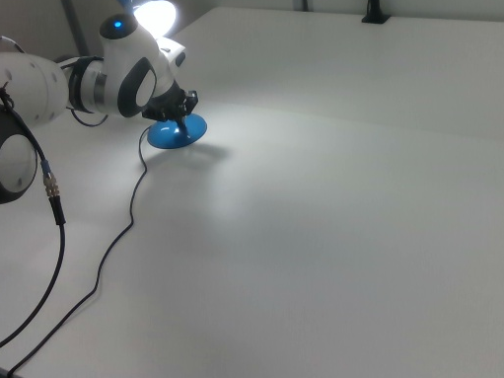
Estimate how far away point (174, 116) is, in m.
1.332
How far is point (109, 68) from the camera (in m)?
1.052
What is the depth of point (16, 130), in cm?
70.9
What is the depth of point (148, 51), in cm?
109.8
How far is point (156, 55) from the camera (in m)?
1.125
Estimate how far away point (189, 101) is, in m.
1.301
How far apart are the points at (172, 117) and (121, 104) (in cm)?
28.1
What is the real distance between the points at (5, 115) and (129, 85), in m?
0.348
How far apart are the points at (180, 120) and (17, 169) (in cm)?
66.6
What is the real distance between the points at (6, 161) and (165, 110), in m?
0.613
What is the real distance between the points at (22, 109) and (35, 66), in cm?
6.8
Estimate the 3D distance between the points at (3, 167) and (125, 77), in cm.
39.9
